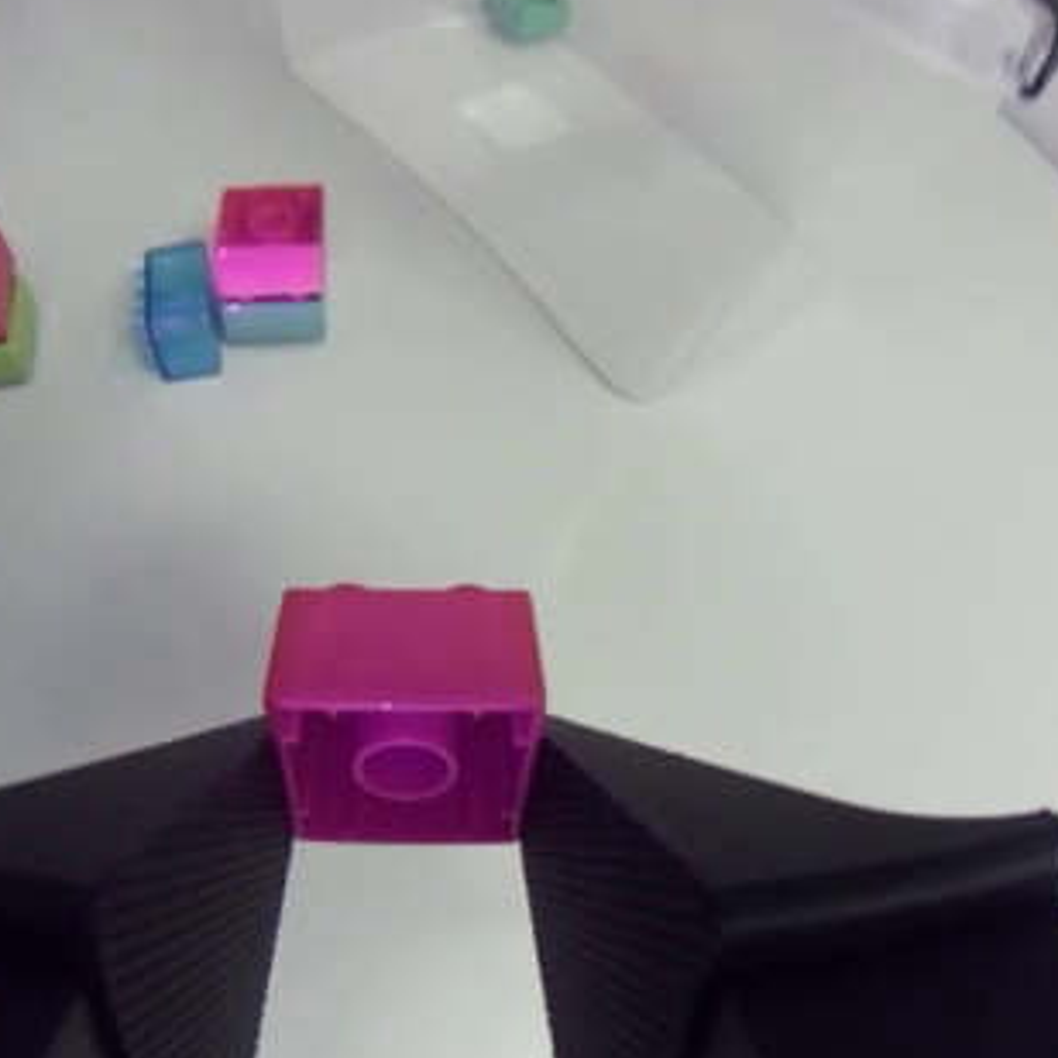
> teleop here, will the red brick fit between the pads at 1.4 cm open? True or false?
false
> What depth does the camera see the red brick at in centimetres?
8.9 cm
